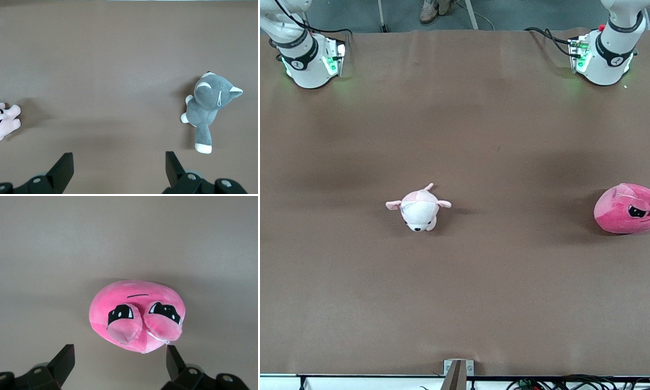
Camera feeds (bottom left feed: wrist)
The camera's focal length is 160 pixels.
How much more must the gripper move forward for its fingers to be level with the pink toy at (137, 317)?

51 mm

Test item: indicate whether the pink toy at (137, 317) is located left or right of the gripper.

right

